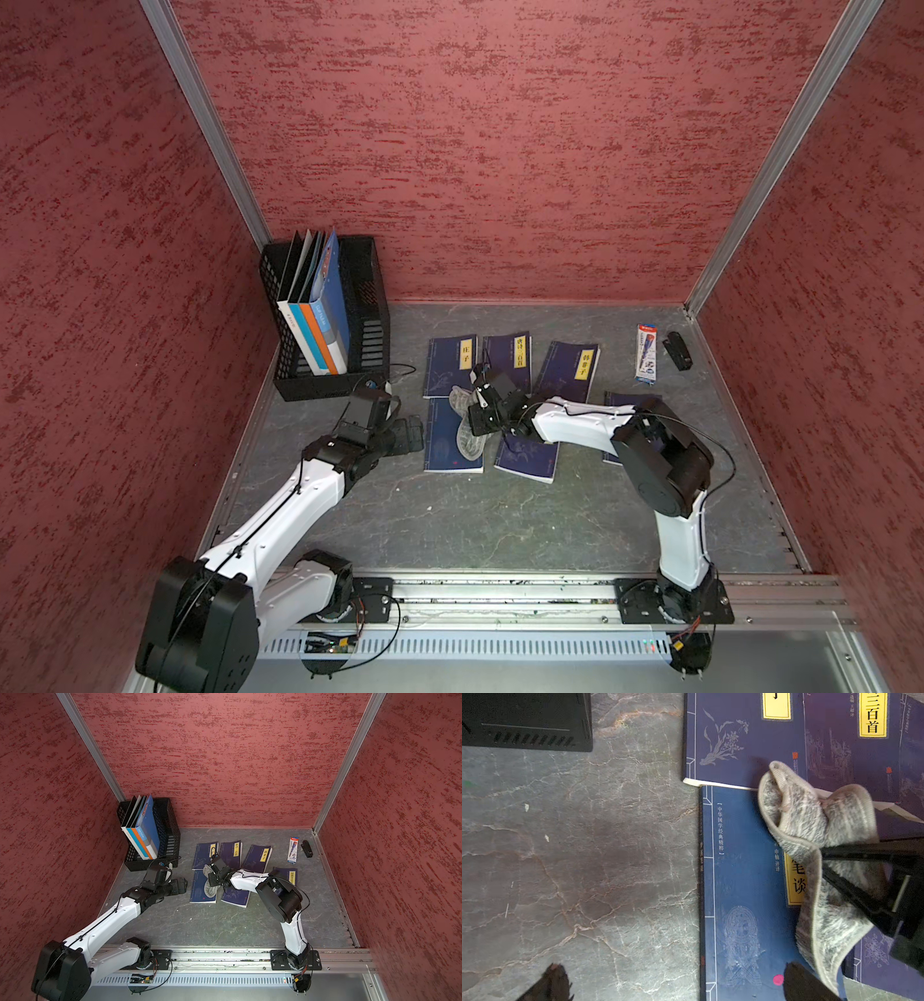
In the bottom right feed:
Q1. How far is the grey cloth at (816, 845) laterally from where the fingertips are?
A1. 12.1 centimeters right

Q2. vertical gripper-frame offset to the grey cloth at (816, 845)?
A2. 0.5 centimeters up

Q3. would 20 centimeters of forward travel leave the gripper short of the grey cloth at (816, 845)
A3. No

